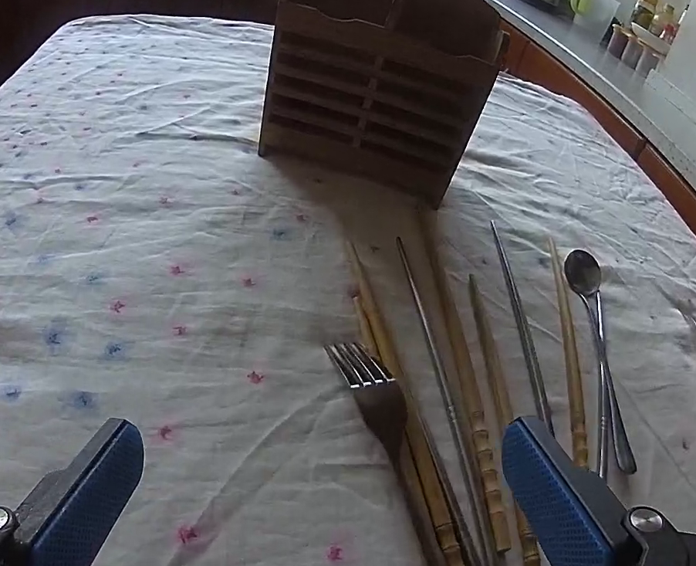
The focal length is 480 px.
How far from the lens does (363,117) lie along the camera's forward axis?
311 mm

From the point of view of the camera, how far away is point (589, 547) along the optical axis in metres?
0.068

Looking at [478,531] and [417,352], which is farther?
[417,352]

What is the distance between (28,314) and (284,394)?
13.4cm

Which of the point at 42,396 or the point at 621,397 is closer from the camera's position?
the point at 42,396

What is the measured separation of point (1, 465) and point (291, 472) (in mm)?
123

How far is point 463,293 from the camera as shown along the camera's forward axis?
0.948ft

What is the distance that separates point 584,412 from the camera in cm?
24.5

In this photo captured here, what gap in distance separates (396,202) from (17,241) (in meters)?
0.253

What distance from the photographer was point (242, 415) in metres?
0.196

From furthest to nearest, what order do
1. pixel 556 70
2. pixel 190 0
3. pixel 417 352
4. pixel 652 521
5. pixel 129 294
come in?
1. pixel 190 0
2. pixel 556 70
3. pixel 417 352
4. pixel 129 294
5. pixel 652 521

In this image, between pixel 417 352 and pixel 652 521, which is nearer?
pixel 652 521

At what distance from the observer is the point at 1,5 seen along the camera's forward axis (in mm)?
982

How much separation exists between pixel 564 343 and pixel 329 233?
0.543 ft

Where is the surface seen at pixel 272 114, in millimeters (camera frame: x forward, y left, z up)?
(319, 52, 119)

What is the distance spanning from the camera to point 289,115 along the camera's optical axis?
12.53 inches

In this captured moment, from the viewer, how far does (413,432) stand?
20.8 centimetres

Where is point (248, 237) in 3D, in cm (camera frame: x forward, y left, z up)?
(27.4, 5.8, 2.7)

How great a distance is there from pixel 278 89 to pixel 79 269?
0.582 feet

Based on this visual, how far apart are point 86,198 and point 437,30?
269mm

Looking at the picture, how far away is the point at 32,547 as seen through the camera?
0.057 m

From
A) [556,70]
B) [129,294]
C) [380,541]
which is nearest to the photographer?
[380,541]

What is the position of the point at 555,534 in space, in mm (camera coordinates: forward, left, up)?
(81, -43, -51)
